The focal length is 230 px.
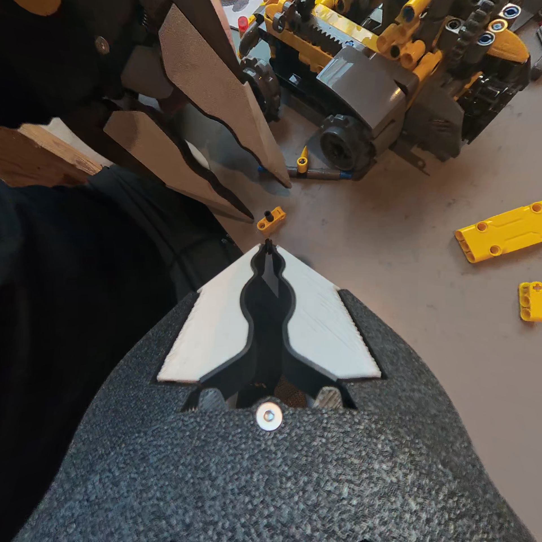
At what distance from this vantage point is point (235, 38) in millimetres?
209

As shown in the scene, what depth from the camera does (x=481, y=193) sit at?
0.15 meters

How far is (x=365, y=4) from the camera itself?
125mm

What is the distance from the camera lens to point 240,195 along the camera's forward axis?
0.613 feet

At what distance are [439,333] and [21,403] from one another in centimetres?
28.0

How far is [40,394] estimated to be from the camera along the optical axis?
0.16 m

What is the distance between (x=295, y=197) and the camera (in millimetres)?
178

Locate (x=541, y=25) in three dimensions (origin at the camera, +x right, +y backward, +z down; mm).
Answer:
(190, -160, -173)

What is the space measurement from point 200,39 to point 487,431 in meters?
0.26

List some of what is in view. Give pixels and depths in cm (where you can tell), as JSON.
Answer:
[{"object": "yellow panel", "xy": [498, 231], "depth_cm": 14.2}, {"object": "grey axle", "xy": [316, 173], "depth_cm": 17.0}, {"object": "small black pin", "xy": [268, 242]}]

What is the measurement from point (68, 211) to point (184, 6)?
0.21 meters

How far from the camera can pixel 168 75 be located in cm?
11.5

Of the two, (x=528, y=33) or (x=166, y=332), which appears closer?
(x=166, y=332)

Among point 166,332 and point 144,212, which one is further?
point 144,212

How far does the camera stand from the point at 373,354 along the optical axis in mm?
70

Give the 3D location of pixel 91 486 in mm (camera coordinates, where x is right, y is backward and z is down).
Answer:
(-33, -41, 39)

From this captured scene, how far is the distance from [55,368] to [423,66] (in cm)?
30.2

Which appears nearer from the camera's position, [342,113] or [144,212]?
[342,113]
